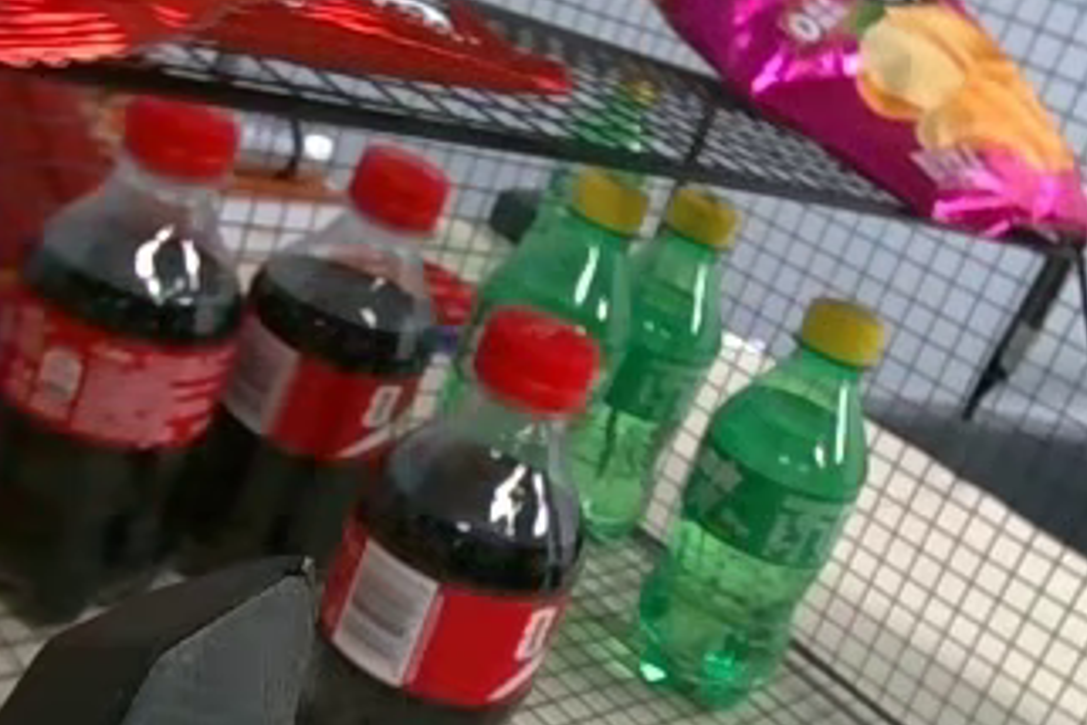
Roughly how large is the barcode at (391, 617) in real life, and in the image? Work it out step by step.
True span ≈ 2.2 cm
Opposite edges: (346, 599), (424, 631)
Apparent span = √((424 - 346)² + (631 - 599)²) = 84 px
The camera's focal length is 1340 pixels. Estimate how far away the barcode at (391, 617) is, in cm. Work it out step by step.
Distance = focal length · true span / apparent span = 1340 · 2.2 / 84 = 35.1 cm
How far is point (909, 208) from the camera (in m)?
0.375
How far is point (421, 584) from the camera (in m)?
0.318
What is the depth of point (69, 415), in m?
0.352
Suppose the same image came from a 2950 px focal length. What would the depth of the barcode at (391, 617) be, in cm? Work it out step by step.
Distance = focal length · true span / apparent span = 2950 · 2.2 / 84 = 77.3 cm
